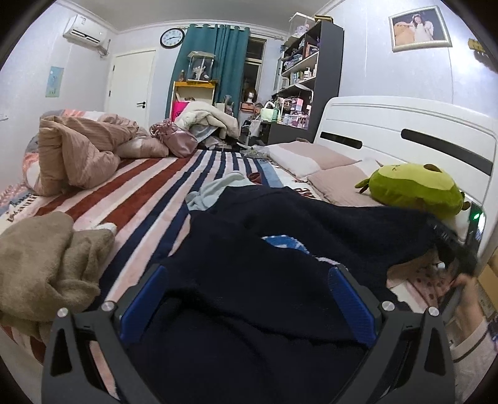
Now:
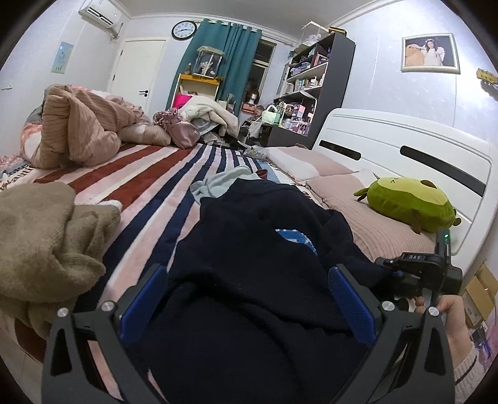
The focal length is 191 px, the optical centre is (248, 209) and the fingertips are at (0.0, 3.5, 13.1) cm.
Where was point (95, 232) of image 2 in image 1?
[89, 257]
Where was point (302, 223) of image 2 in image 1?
[292, 227]
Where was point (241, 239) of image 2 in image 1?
[227, 251]
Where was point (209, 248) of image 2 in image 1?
[195, 263]
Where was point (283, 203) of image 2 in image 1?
[271, 208]
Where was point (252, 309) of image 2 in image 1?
[233, 322]
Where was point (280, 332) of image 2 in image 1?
[261, 344]
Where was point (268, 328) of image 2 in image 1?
[249, 340]
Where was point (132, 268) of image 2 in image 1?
[127, 285]
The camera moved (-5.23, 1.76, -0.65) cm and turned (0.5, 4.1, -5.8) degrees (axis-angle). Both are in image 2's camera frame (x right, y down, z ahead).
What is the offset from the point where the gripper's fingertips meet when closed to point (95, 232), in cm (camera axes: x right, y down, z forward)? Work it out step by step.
Match in image 1: (89, 257)
Lens distortion: too large to triangulate
Estimated depth: about 18.8 cm
Right of the camera: about -19.9 cm
Down from the camera: about 3.0 cm
From the fingertips = (right, down, depth) - fingertips = (-19.9, 3.0, 18.8) - (0.0, 3.5, 13.1) = (-19.9, -0.5, 5.7) cm
Would closing now pinch that exact spot? no
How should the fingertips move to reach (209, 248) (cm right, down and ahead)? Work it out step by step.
Match in image 1: (195, 263)
Lens distortion: too large to triangulate
Estimated depth: about 27.6 cm
Right of the camera: about -5.7 cm
Down from the camera: about 5.8 cm
From the fingertips = (right, down, depth) - fingertips = (-5.7, 5.8, 27.6) - (0.0, 3.5, 13.1) = (-5.7, 2.3, 14.5) cm
Would closing now pinch that exact spot? no
